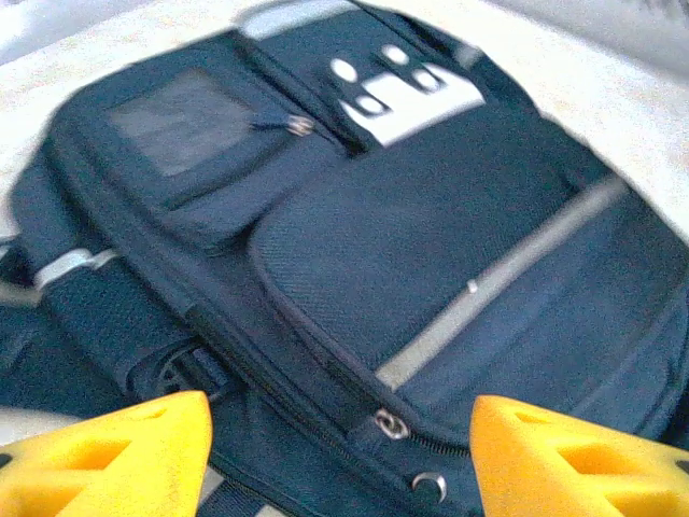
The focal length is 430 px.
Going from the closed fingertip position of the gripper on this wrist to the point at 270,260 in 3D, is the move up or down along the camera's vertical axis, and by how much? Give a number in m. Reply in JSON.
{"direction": "up", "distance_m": 0.035}

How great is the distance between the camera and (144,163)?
245 mm

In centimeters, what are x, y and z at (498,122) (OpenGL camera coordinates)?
(10.3, 8.9, -26.8)

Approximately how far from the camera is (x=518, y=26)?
557 mm

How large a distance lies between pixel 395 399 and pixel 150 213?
0.160 meters

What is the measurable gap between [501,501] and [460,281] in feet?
0.396

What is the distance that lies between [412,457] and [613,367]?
9.2 cm

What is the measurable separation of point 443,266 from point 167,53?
256 millimetres

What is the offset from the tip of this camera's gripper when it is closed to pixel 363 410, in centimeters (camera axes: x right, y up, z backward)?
(1.0, -2.7, -8.1)

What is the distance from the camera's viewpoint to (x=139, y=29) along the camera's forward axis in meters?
0.447

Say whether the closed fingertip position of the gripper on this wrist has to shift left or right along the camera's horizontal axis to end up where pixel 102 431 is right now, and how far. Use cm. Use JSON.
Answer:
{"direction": "left", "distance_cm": 4.1}

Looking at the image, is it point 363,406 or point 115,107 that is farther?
point 115,107

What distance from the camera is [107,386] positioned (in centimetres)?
21.4

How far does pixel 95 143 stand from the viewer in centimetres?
24.7

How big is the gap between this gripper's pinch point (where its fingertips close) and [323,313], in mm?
86

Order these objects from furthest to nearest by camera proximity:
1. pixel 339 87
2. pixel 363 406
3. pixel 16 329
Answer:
1. pixel 339 87
2. pixel 16 329
3. pixel 363 406

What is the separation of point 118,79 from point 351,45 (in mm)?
173

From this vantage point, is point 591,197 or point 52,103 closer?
point 591,197

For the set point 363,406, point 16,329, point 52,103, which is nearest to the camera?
point 363,406

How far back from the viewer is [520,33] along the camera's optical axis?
54.5 cm

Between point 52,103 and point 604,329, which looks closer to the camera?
point 604,329

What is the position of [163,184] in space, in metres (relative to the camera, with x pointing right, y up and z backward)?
(-0.098, 0.043, -0.237)

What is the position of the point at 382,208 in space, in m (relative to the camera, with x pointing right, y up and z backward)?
(0.023, 0.027, -0.214)

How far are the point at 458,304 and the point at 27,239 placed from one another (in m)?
0.233

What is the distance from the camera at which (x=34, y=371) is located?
0.730ft

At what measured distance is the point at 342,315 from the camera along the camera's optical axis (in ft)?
0.588

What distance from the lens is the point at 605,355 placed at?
179mm
